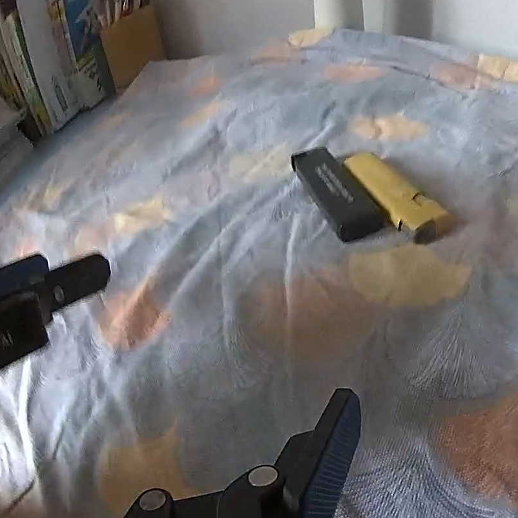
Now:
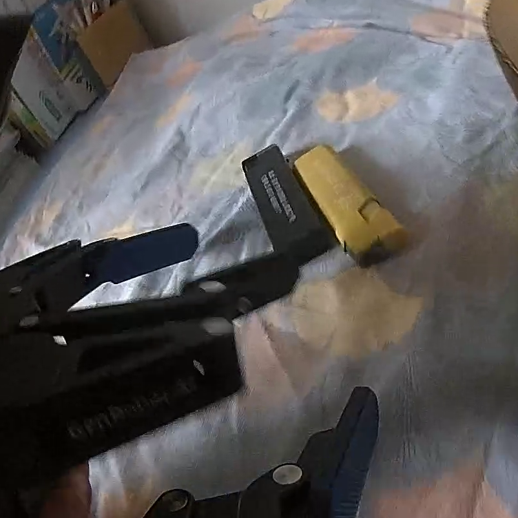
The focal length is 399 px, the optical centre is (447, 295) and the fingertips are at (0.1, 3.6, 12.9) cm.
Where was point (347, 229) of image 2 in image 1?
[403, 211]
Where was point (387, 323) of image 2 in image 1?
[440, 283]
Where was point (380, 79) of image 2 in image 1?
[407, 112]
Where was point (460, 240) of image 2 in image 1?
[494, 230]
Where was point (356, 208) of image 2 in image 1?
[410, 197]
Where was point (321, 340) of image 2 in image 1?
[380, 294]
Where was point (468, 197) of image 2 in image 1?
[496, 201]
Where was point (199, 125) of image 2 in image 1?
[235, 126]
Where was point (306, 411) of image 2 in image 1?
[368, 351]
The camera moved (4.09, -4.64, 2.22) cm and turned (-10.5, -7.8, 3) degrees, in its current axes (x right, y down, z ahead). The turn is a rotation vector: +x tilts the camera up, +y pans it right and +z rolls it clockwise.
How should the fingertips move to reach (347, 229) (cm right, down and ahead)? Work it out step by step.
Match in image 1: (403, 211)
Lens distortion: small
With the camera's turn undone = (403, 211) rotated by (10.5, 7.8, -3) degrees = (450, 133)
Parallax in x = 450 - 347 = 103 px
Pixels from centre = 450 - 447 = 3 px
Depth = (focal length × move right - pixels from centre × move ahead) / parallax = (399 × 4.09 - 3 × 2.22) / 103 = (1631.91 - 6.66) / 103 = 1625.25 / 103 = 15.8 cm
Right of the camera ≈ -4.1 cm
Down from the camera ≈ -2.7 cm
From the fingertips = (right, down, depth) - fingertips = (-4.1, -2.7, 15.8) - (0.1, 3.6, 12.9) = (-4.2, -6.3, 2.9) cm
Between the fingers? no
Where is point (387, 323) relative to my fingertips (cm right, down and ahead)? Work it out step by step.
Match in image 1: (440, 283)
Lens distortion: small
With the camera's turn undone = (440, 283) rotated by (10.5, 7.8, -3) degrees = (493, 207)
Parallax in y = 207 - 323 = -116 px
Pixels from centre = 207 - 295 = -88 px
Depth = (focal length × move down - pixels from centre × move ahead) / parallax = (399 × (-4.64) - (-88) × 2.22) / (-116) = (-1851.36 - (-195.36)) / (-116) = -1656 / (-116) = 14.3 cm
Right of the camera = (x - centre x) × depth / focal length = (387 - 447) × 14.3 / 399 = -2.2 cm
Down from the camera = (y - centre y) × depth / focal length = (323 - 295) × 14.3 / 399 = 1.0 cm
From the fingertips = (right, down, depth) - fingertips = (-2.2, 1.0, 14.3) - (0.1, 3.6, 12.9) = (-2.3, -2.6, 1.4) cm
Between the fingers? no
